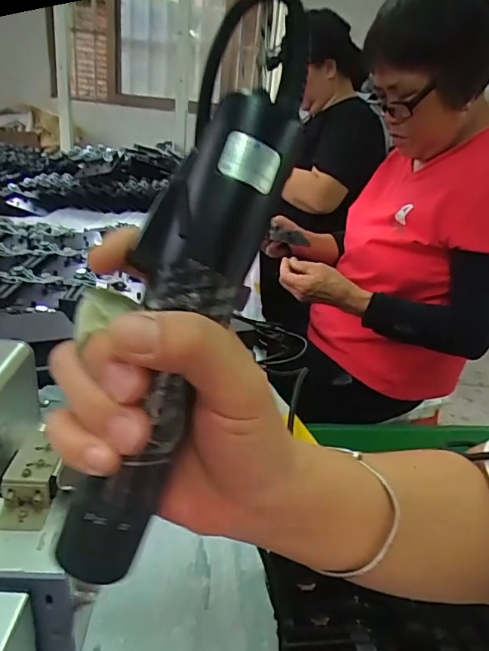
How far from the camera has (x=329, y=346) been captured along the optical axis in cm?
89.2

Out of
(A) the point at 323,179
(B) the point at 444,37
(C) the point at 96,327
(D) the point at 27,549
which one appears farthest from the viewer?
(A) the point at 323,179

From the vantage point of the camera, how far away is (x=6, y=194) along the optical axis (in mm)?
1306

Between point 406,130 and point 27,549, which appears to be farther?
point 406,130

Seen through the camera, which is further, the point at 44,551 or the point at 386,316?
the point at 386,316

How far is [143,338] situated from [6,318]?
514 millimetres

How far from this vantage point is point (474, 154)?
2.423 ft

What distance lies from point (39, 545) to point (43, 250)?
65.9 centimetres

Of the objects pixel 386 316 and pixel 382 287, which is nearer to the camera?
pixel 386 316

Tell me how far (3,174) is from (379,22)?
1187 millimetres

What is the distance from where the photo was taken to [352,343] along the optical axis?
2.915 ft

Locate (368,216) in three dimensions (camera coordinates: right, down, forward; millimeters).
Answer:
(229, -201, 884)

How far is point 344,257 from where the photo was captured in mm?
942

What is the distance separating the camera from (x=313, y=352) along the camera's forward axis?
0.898 m

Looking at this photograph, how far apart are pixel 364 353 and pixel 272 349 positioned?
300 mm

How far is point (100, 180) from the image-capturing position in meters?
1.380

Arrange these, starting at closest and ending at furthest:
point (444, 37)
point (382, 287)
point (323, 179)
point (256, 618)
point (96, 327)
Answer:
point (96, 327)
point (256, 618)
point (444, 37)
point (382, 287)
point (323, 179)

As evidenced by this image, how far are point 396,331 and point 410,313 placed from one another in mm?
33

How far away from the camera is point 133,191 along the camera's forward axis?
4.529 ft

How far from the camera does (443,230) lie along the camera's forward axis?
73.3cm

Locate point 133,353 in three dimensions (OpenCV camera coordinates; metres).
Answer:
(-0.037, 0.009, 0.162)

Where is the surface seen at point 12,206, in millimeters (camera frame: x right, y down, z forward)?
(-608, -312, 1273)

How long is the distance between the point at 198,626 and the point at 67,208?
123.7 centimetres
